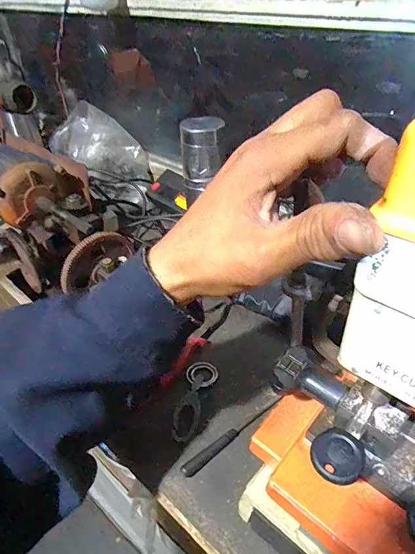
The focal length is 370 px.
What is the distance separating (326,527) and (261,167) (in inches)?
8.22

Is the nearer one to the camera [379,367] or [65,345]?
[379,367]

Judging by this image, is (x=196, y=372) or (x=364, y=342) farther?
(x=196, y=372)

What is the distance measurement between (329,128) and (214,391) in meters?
0.281

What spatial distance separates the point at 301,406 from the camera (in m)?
0.293

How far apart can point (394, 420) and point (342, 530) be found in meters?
0.071

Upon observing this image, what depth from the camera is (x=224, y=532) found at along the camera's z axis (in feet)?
0.930

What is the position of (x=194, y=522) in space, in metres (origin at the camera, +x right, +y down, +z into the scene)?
(-0.010, 0.195, 0.291)

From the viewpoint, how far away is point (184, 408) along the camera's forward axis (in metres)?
0.359

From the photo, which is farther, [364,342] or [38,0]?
[38,0]

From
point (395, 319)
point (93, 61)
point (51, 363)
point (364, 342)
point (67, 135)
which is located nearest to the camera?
point (395, 319)

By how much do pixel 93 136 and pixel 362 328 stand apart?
610mm

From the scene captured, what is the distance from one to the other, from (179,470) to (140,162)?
0.535 metres

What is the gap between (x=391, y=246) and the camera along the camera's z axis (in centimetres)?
14.6

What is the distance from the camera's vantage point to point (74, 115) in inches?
25.35

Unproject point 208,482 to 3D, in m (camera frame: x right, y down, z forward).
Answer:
(0.001, 0.173, 0.308)

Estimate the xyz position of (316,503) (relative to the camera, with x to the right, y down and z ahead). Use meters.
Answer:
(0.067, 0.138, 0.224)

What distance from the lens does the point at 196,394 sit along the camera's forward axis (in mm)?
369

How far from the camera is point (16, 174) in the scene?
1.360 ft

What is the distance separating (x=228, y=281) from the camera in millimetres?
180

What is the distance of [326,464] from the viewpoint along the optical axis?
0.210 metres

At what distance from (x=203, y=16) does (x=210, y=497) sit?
547 millimetres

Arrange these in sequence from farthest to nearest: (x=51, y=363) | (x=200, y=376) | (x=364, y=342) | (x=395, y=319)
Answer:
(x=200, y=376), (x=51, y=363), (x=364, y=342), (x=395, y=319)
